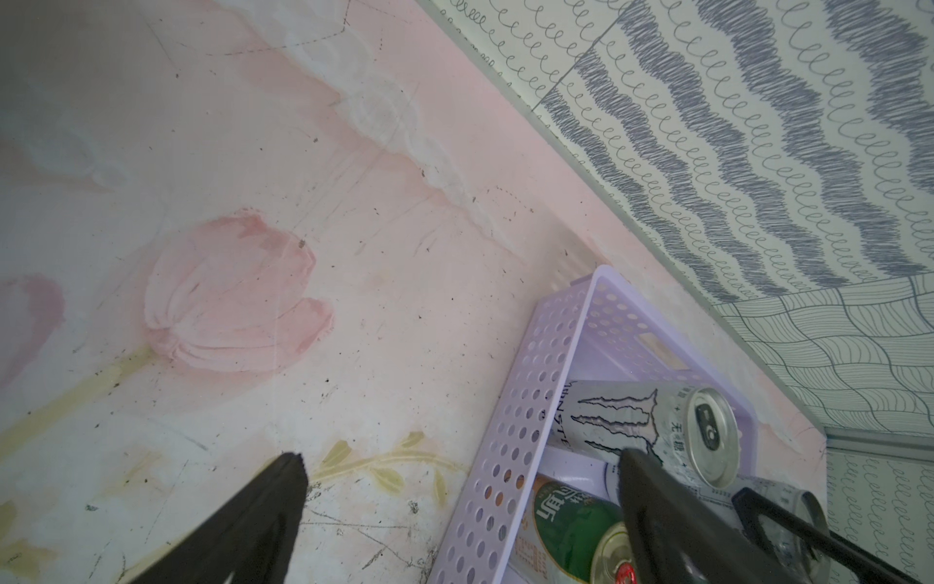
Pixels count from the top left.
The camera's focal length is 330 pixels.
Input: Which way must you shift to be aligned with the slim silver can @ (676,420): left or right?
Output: right
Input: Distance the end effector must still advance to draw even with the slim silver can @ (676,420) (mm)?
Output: approx. 76 mm
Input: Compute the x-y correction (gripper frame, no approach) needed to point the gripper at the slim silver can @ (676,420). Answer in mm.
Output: 127 mm right, then 67 mm down
